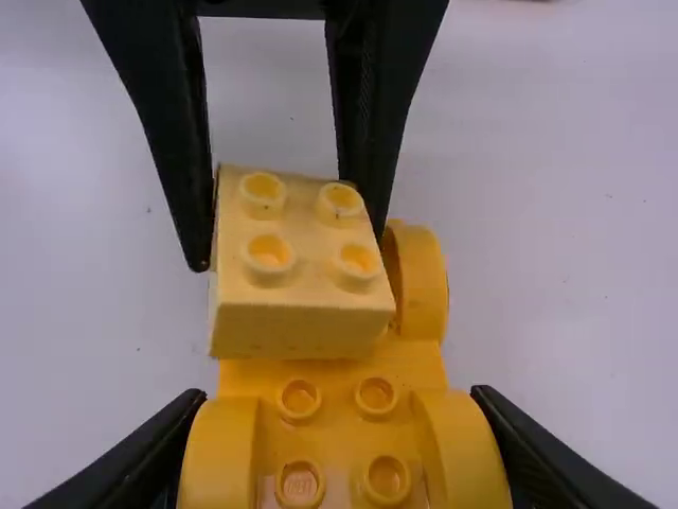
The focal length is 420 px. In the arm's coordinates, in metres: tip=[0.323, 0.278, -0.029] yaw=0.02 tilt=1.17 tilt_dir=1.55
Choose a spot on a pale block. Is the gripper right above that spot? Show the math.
Pale block: at (301, 265)
Where the gripper would land: (343, 411)
Gap right in the image ≈ -0.011 m
Gap up in the image ≈ 0.014 m
Image right, in the arm's axes = (cos(yaw), sin(yaw)) = (cos(0.02), sin(0.02)) = (1.000, 0.020)
Image up, in the arm's axes = (-sin(yaw), cos(yaw)) = (-0.020, 1.000)
Move = gap right × image right + gap up × image up = -0.011 × (1.000, 0.020) + 0.014 × (-0.020, 1.000) = (-0.011, 0.014) m
New position = tip + move = (0.323, 0.278) + (-0.011, 0.014) = (0.312, 0.292) m
Length of the move = √((-0.011)² + 0.014²) = 0.018 m
Lined up (within 0.02 m)? 0.018 < 0.02, so yes
